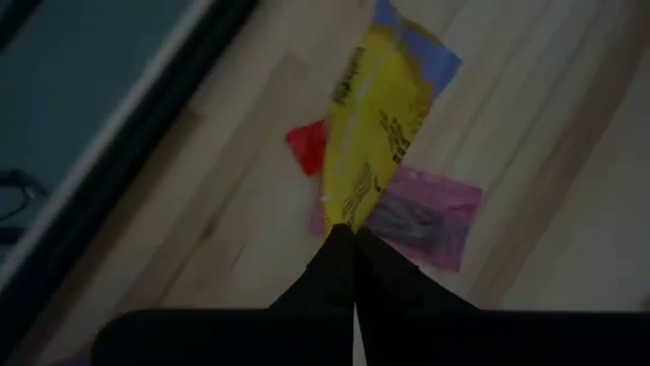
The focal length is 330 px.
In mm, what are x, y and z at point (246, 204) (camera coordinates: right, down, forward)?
(-58, 13, 235)

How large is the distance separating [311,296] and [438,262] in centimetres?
19.7

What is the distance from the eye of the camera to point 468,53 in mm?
249

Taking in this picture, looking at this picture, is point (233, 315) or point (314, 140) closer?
point (233, 315)

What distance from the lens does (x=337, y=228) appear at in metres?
0.104

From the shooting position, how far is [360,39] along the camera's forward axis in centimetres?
24.7

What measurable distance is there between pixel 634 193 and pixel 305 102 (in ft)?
0.843

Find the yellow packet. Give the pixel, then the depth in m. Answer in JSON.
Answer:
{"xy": [375, 132], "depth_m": 0.109}

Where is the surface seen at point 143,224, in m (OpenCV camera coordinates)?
(-0.130, 0.027, 0.231)

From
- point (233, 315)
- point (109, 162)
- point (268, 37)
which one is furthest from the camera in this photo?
point (268, 37)

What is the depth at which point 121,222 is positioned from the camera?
231 millimetres

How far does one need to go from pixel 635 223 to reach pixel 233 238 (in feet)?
0.978

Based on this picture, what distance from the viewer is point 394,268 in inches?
2.94

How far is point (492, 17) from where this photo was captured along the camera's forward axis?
0.252 meters

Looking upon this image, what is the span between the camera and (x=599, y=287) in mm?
240

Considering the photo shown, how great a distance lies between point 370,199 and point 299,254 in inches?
5.47

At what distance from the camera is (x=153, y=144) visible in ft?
0.762

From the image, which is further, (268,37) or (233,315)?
(268,37)
